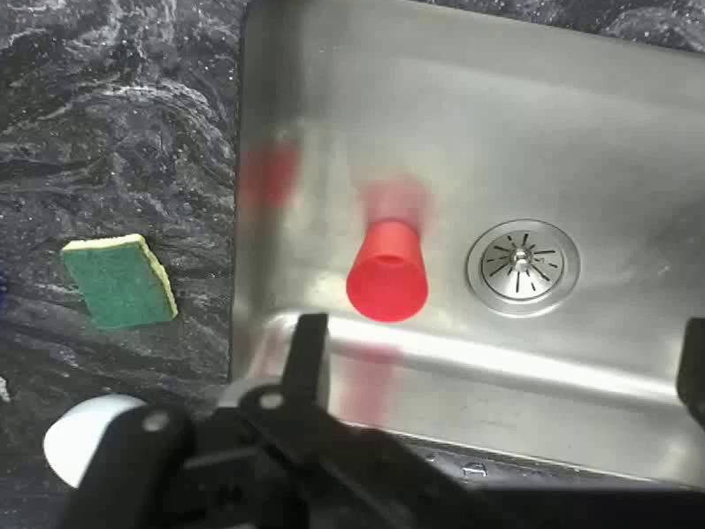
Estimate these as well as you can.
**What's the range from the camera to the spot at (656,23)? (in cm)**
38.8

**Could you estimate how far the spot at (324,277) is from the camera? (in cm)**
69.7

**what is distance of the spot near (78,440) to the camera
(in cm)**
61.3

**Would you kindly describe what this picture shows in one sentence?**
A red cup lies in a stainless steel sink beside a dark countertop holding a green and yellow sponge and a smooth white object, with black gripper parts in the foreground.

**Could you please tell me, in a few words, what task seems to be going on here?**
Possibly clearing or washing a cup

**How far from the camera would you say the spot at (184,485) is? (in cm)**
10.8

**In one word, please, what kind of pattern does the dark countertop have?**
Marbled

